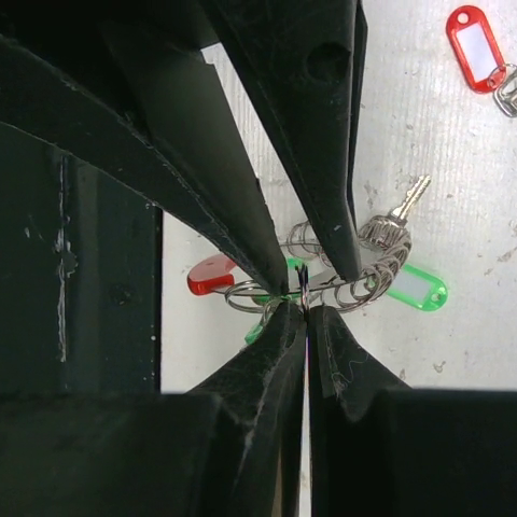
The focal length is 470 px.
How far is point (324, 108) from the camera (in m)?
0.09
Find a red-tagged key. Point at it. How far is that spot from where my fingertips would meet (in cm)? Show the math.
Where the fingertips would meet: at (305, 315), depth ≈ 14.9 cm
Red-tagged key: at (469, 31), depth ≈ 25.8 cm
Ahead = object depth − fingertip depth = 25.8 − 14.9 = 10.9 cm
Right of the fingertips ≈ 8.8 cm
Down from the fingertips ≈ -14.4 cm
Distance = √(ahead² + right² + down²) = √(10.9² + 8.8² + (-14.4)²) = 20.1 cm
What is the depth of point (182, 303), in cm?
30.0
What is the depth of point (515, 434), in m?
0.03
